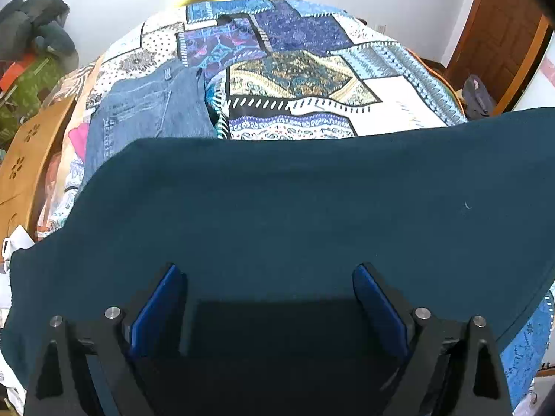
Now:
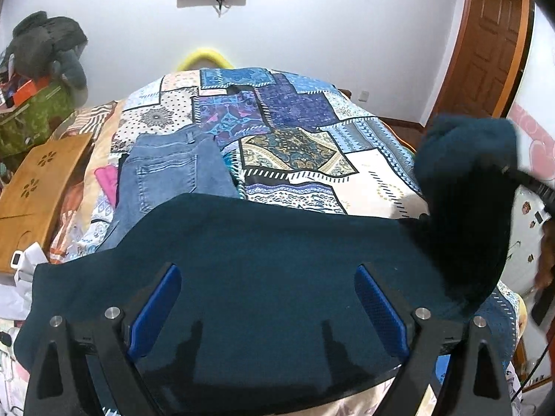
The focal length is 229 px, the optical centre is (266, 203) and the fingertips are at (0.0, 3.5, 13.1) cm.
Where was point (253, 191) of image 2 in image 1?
[239, 126]
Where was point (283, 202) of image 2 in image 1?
[280, 139]
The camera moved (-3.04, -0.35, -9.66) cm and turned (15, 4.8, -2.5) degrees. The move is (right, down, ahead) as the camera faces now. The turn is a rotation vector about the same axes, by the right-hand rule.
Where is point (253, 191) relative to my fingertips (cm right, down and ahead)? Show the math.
Same point in image 1: (239, 126)
Lens distortion: small
Corrected for the turn = (239, 126) rotated by (-15, -4.8, 2.5) degrees = (223, 187)
Parallax in x = 223 - 253 = -30 px
Pixels from centre = 223 - 266 = -43 px
Depth = (focal length * move right - pixels from centre * move ahead) / parallax = (229 * (-3.04) - (-43) * (-9.66)) / (-30) = (-696.16 - 415.38) / (-30) = -1111.54 / (-30) = 37.1 cm
Right of the camera = (x - centre x) * depth / focal length = (253 - 266) * 37.1 / 229 = -2.1 cm
Down from the camera = (y - centre y) * depth / focal length = (191 - 203) * 37.1 / 229 = -1.9 cm
Offset = (right, down, depth) - fingertips = (-2.1, -1.9, 37.1) - (0.0, 3.5, 13.1) = (-2.1, -5.4, 24.0) cm
Between the fingers? no
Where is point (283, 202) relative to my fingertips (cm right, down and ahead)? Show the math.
Same point in image 1: (280, 139)
Lens distortion: small
Corrected for the turn = (280, 139) rotated by (-15, -4.8, 2.5) degrees = (262, 201)
Parallax in x = 262 - 283 = -21 px
Pixels from centre = 262 - 266 = -4 px
Depth = (focal length * move right - pixels from centre * move ahead) / parallax = (229 * (-3.04) - (-4) * (-9.66)) / (-21) = (-696.16 - 38.64) / (-21) = -734.8 / (-21) = 35.0 cm
Right of the camera ~ 2.6 cm
Down from the camera ~ 0.0 cm
Offset = (right, down, depth) - fingertips = (2.6, 0.0, 35.0) - (0.0, 3.5, 13.1) = (2.6, -3.5, 21.9) cm
Between the fingers? no
